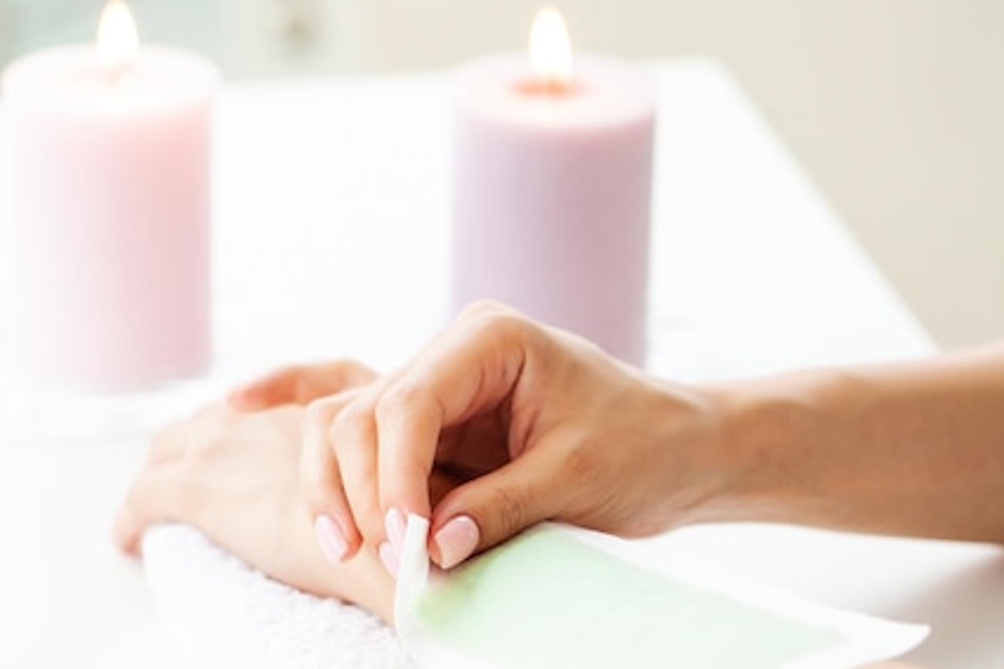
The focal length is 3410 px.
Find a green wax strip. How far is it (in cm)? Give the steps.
Pixel: (613, 634)
Edge pixels: (425, 587), (835, 644)
Size in pixels = √((835 − 425)² + (644 − 587)²) = 414 px
Real size ≈ 11.6 cm
Distance from the camera = focal length × real size / size in pixels = 3410 × 11.6 / 414 = 95.5 cm
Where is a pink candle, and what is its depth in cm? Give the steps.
Pixel: (114, 208)
Edge pixels: (109, 5), (119, 387)
Size in pixels = √((119 − 109)² + (387 − 5)²) = 382 px
Real size ≈ 13.8 cm
Distance from the camera = focal length × real size / size in pixels = 3410 × 13.8 / 382 = 123.2 cm
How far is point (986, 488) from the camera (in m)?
1.124
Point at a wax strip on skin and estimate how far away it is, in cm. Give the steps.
Pixel: (630, 651)
Edge pixels: (394, 604), (903, 651)
Size in pixels = √((903 − 394)² + (651 − 604)²) = 511 px
Real size ≈ 14.2 cm
Distance from the camera = focal length × real size / size in pixels = 3410 × 14.2 / 511 = 94.8 cm
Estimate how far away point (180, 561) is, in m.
1.075
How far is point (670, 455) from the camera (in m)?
1.077
